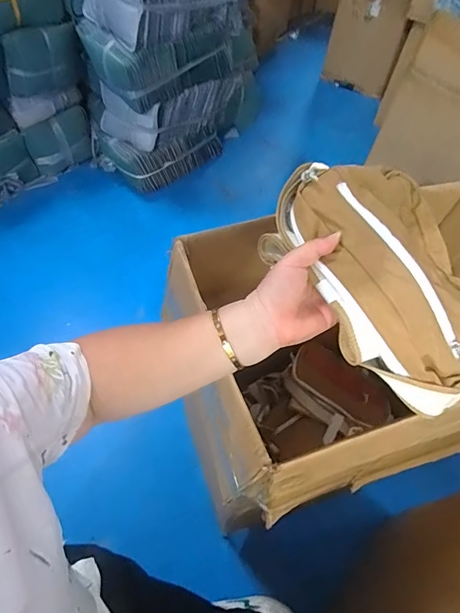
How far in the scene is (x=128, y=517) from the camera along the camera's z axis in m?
1.087

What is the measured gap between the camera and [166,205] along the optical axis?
1.813m

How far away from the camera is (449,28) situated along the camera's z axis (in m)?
1.365

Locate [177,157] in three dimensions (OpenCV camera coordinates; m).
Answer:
(-0.236, -0.659, 1.722)

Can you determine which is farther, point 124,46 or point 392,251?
point 124,46

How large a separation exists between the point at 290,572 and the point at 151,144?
63.47 inches

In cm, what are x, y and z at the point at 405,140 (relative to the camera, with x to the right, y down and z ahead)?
(73.7, -70.5, 172.0)

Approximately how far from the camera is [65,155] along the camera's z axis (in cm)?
178.9

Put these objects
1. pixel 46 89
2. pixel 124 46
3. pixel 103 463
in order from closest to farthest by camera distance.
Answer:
pixel 103 463, pixel 124 46, pixel 46 89

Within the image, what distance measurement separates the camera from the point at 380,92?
229.5 cm

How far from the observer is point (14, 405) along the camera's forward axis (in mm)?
277

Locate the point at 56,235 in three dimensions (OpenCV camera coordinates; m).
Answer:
(-0.815, -0.331, 1.781)

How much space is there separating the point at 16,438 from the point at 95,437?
927mm

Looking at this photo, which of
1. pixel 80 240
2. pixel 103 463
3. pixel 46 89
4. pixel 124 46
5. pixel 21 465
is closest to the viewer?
pixel 21 465

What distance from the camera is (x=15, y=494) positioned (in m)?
0.250

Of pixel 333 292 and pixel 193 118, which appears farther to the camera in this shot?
pixel 193 118

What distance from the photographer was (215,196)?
187.8 centimetres

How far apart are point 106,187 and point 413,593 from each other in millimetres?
1784

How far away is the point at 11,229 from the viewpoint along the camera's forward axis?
1.717 meters

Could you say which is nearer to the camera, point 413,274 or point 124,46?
point 413,274

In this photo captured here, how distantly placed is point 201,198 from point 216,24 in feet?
2.207

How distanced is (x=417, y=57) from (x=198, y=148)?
89.9 centimetres

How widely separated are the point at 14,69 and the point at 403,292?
172.6cm
